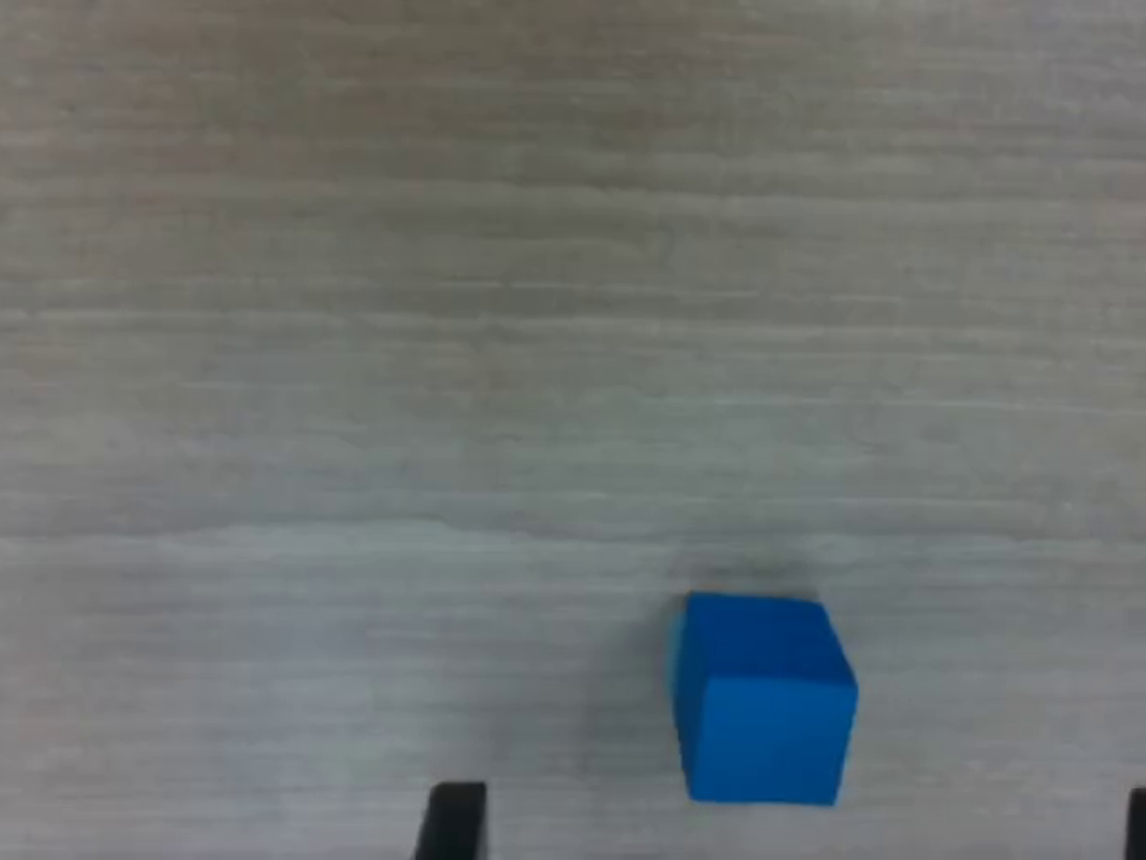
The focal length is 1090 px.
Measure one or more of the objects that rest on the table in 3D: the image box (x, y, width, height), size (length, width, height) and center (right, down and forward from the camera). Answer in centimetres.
- blue cube: [671, 593, 187, 213]; [2.6, 2.5, 2.6]; [3.2, 4.6, 19.2] cm

